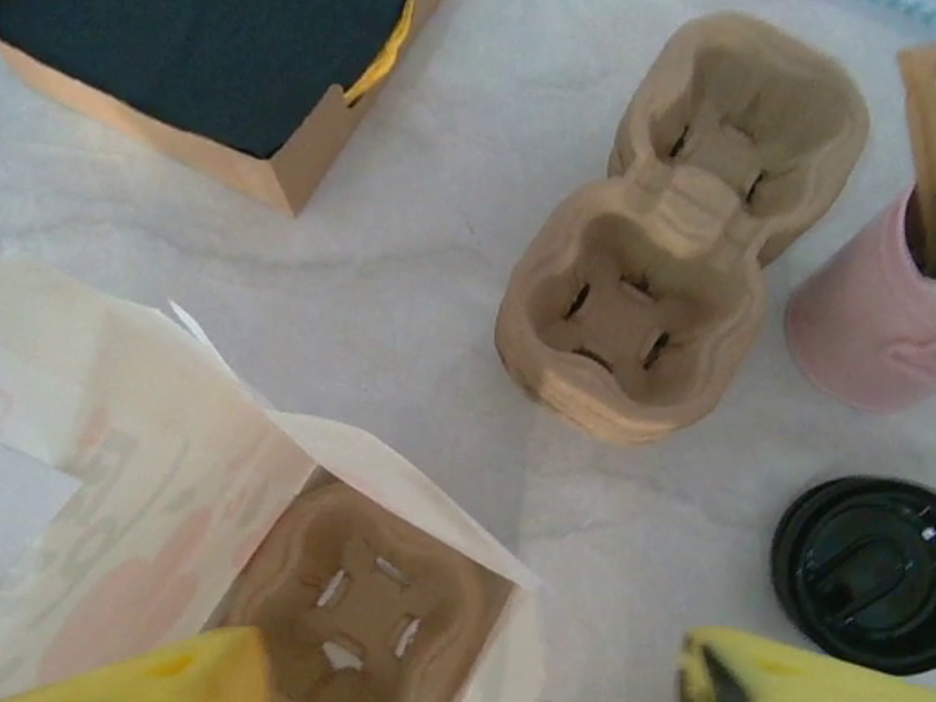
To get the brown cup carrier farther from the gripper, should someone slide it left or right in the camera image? left
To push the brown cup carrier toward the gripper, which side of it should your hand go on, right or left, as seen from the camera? left
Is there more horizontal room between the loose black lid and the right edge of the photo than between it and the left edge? no
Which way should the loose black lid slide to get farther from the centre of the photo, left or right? right
